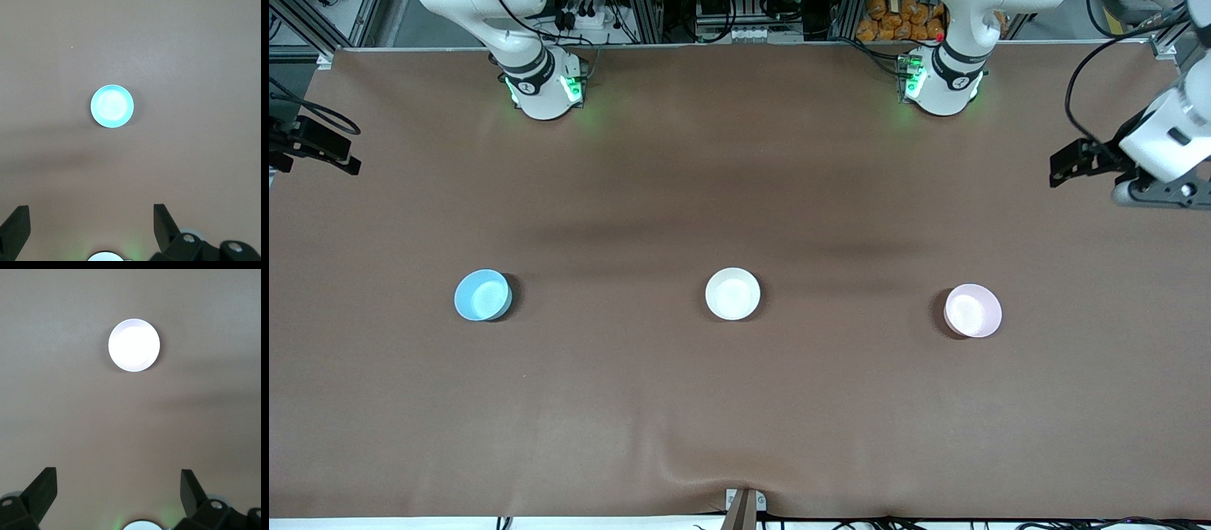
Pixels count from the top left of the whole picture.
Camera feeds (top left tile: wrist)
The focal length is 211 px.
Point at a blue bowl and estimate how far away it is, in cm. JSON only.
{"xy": [112, 106], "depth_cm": 61.2}
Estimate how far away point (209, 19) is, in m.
0.58
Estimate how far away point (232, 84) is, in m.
0.61
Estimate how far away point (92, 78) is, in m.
0.61
